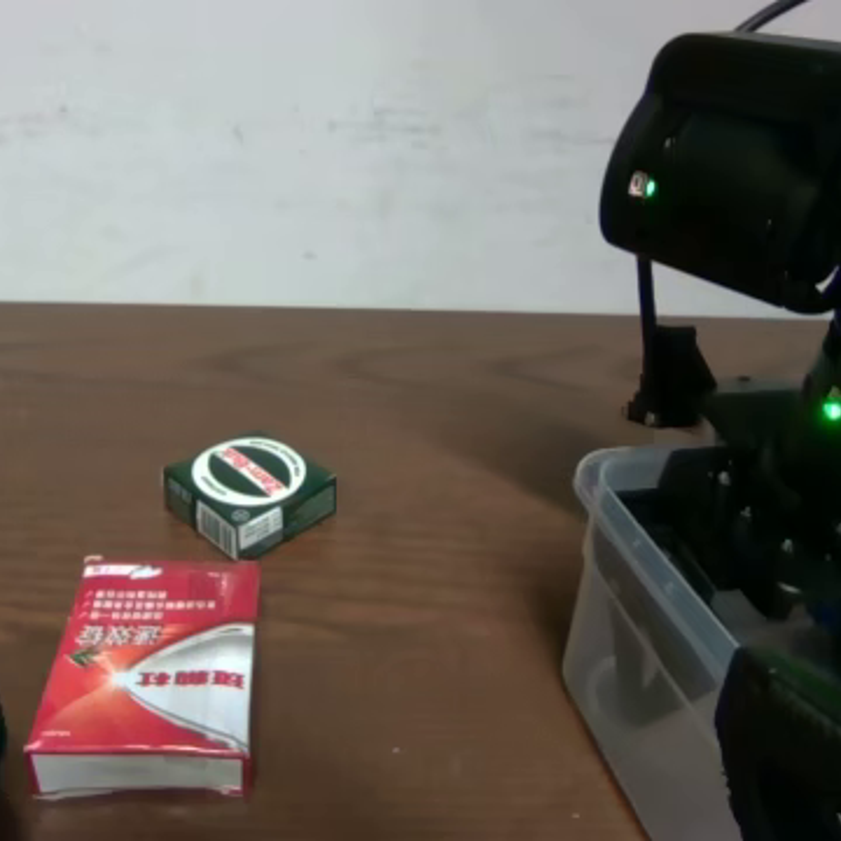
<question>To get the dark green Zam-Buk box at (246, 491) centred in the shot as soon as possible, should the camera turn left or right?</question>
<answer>left</answer>
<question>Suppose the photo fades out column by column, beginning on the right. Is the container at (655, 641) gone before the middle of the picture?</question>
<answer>yes</answer>
